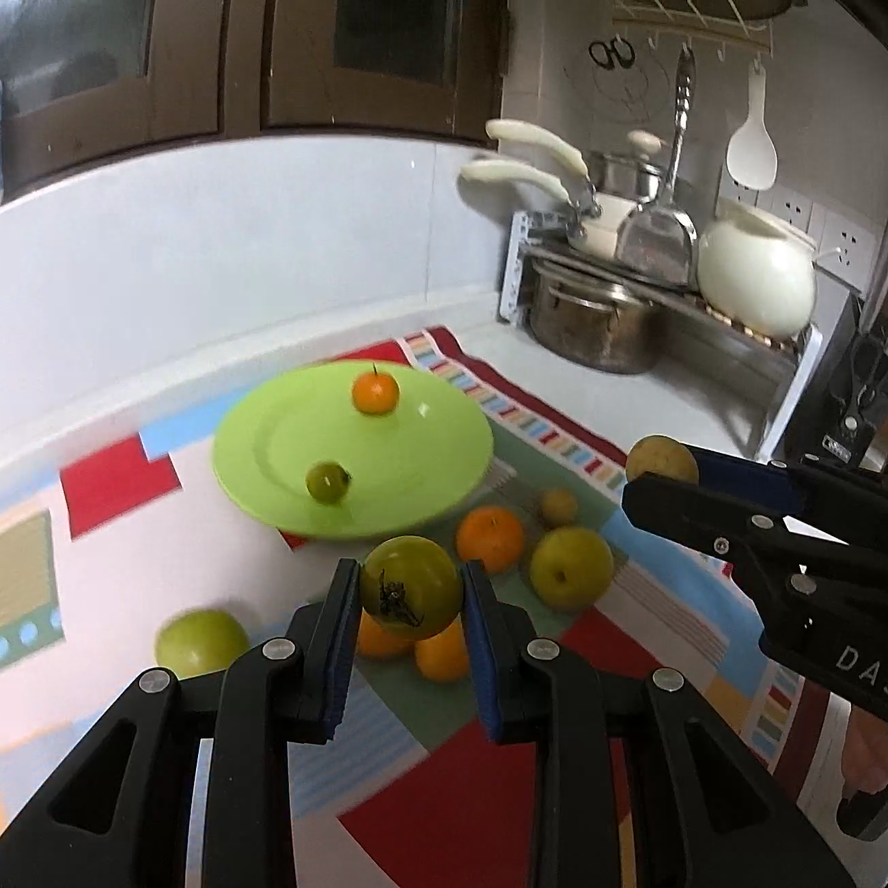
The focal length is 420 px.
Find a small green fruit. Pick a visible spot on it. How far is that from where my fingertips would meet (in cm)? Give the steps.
Where the fingertips would meet: at (409, 572), depth ≈ 13.1 cm
Small green fruit: at (328, 482), depth ≈ 27.2 cm
Forward = object depth − fingertip depth = 27.2 − 13.1 = 14.1 cm
Right of the fingertips ≈ -5.3 cm
Down from the fingertips ≈ -2.2 cm
Total distance = √(forward² + right² + down²) = √(14.1² + (-5.3)² + (-2.2)²) = 15.2 cm
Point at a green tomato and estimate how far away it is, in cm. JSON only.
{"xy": [412, 596], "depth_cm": 10.6}
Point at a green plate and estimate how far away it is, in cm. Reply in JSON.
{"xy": [415, 472], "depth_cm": 31.4}
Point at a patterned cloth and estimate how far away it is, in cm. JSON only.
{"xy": [108, 540], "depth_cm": 24.8}
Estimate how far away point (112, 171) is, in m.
0.201
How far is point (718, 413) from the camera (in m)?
0.439
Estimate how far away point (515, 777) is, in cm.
15.7
